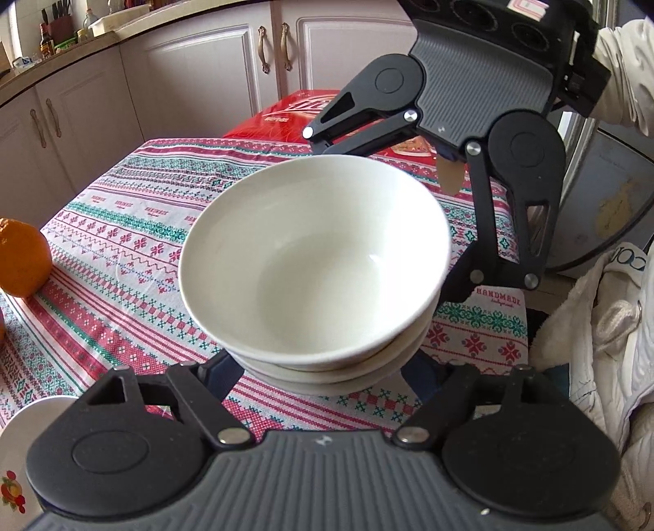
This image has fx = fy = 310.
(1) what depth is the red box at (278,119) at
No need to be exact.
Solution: 495 millimetres or so.
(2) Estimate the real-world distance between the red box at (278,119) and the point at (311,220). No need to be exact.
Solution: I'd say 419 millimetres.
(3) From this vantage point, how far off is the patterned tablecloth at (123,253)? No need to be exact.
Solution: Estimated at 262 millimetres.
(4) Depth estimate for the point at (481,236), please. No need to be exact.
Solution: I'd estimate 131 millimetres.
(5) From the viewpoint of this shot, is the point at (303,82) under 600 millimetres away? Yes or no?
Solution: no
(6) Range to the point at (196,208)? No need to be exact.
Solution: 306 millimetres, roughly.
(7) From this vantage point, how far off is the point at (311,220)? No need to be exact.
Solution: Looks like 167 millimetres.
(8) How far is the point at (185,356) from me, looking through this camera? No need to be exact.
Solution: It's 190 millimetres away.
